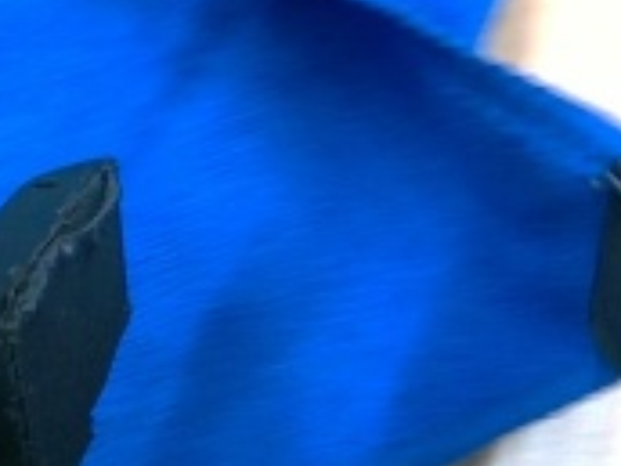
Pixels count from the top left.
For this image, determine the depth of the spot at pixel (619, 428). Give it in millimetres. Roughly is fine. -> 130 mm.
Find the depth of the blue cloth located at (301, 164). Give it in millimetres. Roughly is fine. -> 145 mm.
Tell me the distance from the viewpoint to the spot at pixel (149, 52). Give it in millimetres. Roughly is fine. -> 161 mm.
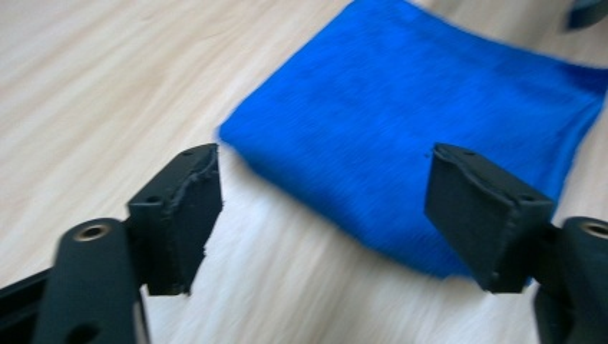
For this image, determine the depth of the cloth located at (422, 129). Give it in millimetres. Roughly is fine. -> 181 mm.
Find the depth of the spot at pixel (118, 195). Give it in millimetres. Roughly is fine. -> 175 mm.
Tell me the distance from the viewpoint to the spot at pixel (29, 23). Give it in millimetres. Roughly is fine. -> 263 mm.
